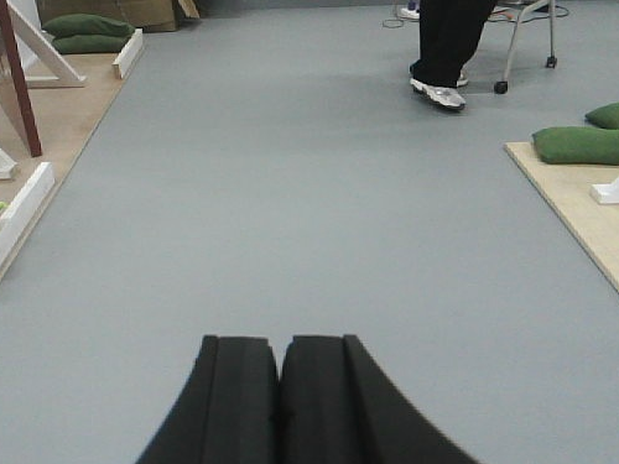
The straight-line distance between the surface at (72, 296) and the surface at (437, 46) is 6.0 feet.
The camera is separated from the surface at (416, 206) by 6.3 feet.
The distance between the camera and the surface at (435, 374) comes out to 4.3 feet.
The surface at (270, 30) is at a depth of 12.2 feet.
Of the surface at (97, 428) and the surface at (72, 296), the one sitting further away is the surface at (72, 296).
